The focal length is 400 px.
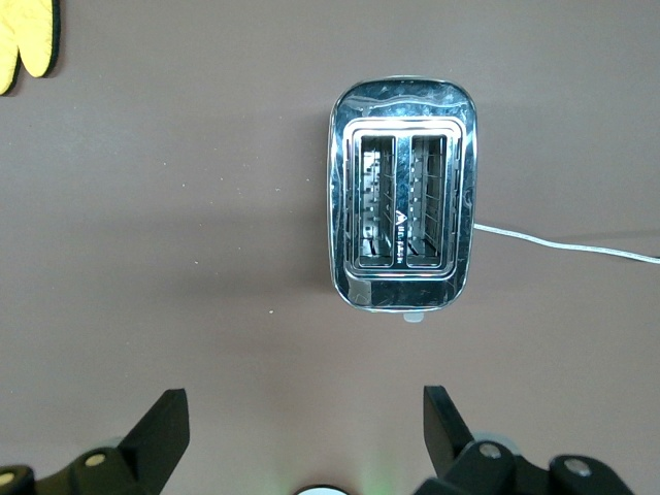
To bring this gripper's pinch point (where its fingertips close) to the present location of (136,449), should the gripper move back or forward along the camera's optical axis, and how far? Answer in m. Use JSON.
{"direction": "back", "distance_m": 0.051}

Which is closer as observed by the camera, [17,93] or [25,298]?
[17,93]

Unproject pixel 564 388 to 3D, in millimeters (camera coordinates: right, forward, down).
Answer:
(380, 647, 228)

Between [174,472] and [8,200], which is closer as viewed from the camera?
[8,200]

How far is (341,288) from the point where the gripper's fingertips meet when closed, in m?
0.279

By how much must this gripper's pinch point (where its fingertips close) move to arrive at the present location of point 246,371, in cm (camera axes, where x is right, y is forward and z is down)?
(-13.3, 50.6, 14.7)

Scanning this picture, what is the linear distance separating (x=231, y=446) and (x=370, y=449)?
0.245 meters

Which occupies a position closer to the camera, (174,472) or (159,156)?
(159,156)

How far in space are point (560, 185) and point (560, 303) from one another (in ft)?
0.604

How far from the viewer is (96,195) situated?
61.8 cm

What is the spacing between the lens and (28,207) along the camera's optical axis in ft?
2.064

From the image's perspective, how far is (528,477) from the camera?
0.100 meters

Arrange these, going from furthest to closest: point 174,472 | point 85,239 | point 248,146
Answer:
point 174,472 → point 85,239 → point 248,146

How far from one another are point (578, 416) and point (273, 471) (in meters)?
0.529

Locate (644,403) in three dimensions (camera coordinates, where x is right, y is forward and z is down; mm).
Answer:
(508, 645, 252)

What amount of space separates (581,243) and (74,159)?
782 millimetres

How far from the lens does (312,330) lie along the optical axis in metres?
0.648

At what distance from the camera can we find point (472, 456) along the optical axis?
103 mm

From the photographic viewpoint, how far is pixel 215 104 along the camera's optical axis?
1.904 ft

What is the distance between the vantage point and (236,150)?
59.3 centimetres

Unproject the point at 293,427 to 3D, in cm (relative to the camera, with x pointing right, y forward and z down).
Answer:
(-6.8, 68.8, 30.9)

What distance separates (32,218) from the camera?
63.2cm

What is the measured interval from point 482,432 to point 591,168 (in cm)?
45.5

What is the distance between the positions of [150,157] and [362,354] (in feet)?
1.487

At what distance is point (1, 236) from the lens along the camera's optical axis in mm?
642

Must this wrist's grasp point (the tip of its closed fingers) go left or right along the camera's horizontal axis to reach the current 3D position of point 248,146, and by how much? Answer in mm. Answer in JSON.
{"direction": "left", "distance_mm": 114}

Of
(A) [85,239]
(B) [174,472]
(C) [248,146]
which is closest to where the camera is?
(C) [248,146]
